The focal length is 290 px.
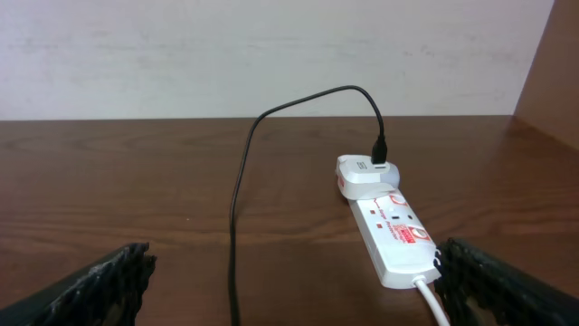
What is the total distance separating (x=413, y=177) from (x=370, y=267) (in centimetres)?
19.4

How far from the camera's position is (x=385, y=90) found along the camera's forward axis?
61.7 cm

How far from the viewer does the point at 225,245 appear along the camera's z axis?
1.056ft

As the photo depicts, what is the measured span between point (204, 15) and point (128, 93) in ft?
0.708

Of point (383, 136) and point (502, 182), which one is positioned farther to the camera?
point (502, 182)

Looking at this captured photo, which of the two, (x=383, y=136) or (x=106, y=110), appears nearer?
(x=383, y=136)

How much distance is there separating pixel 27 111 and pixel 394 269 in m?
0.718

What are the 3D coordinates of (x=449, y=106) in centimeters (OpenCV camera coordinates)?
(36.0, -12.2, 64.6)

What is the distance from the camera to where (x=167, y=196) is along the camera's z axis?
1.301 ft

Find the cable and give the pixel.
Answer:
[237, 189]

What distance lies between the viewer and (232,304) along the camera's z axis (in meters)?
0.262

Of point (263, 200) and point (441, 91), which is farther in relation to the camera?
point (441, 91)

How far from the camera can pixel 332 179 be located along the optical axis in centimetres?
43.1

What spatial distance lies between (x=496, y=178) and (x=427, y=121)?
213 millimetres

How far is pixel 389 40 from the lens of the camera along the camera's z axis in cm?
56.7

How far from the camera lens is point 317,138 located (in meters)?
0.549

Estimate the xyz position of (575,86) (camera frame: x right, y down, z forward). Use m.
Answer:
(0.510, -0.132, 0.514)

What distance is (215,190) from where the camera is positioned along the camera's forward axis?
40.9 centimetres
